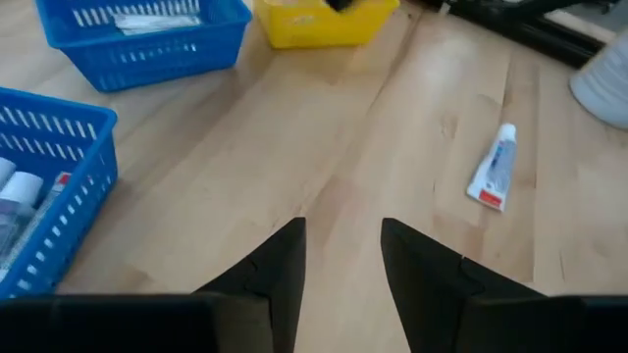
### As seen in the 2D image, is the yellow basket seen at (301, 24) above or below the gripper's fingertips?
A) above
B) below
A)

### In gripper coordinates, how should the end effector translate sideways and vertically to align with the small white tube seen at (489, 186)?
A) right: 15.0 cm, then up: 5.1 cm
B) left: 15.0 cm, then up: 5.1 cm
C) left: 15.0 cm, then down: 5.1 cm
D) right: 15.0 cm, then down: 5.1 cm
D)

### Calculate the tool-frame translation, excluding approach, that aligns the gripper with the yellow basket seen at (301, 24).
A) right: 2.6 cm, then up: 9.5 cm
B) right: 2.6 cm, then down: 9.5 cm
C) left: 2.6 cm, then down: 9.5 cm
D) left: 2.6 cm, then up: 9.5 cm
D)

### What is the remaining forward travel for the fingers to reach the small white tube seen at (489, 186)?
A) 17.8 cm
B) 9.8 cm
A)

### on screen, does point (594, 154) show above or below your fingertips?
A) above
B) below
A)

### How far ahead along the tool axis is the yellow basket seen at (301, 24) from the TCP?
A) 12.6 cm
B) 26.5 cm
B)

